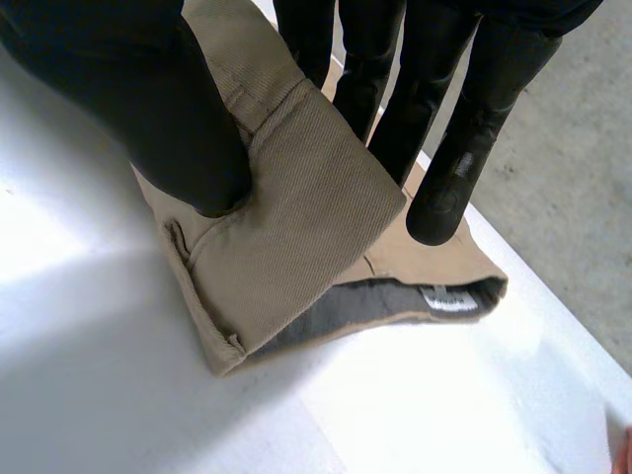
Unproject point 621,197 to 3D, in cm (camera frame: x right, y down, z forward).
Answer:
(42.2, -4.9, 52.6)

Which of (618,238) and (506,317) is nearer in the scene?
(506,317)

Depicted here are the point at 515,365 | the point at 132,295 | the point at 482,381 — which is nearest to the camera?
the point at 132,295

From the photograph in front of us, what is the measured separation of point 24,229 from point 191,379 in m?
0.085

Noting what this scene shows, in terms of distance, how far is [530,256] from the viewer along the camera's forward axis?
0.600 metres

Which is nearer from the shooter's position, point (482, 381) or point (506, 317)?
point (482, 381)

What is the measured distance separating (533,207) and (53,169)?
2.015 ft

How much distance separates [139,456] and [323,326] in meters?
0.108

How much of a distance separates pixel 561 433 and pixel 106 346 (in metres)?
0.333

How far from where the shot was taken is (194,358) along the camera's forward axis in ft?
0.506

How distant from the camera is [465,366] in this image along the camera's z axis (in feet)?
0.901

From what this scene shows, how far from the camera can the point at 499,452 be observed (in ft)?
0.770

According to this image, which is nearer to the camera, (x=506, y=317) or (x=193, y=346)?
(x=193, y=346)

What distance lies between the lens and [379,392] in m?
0.206

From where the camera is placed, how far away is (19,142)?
16.7cm

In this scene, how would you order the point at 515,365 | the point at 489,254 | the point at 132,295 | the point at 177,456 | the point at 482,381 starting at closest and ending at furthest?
the point at 177,456 < the point at 132,295 < the point at 482,381 < the point at 515,365 < the point at 489,254

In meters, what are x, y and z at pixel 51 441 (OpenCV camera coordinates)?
(-0.076, 0.061, 0.112)

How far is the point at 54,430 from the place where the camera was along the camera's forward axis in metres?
0.114

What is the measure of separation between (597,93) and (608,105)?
2.1 centimetres

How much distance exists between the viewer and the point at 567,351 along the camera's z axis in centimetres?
44.2

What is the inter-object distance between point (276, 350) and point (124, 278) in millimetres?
74

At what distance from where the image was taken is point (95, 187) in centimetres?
17.6

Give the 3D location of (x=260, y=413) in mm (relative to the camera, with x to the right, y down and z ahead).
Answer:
(-21, 73, 157)
